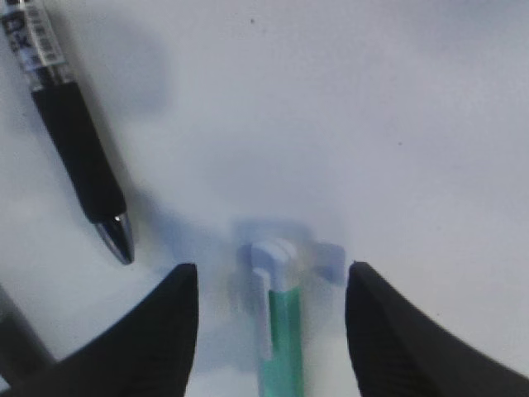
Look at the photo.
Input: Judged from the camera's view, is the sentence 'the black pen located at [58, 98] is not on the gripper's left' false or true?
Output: False
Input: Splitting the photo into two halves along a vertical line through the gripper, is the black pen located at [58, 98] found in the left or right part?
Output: Left
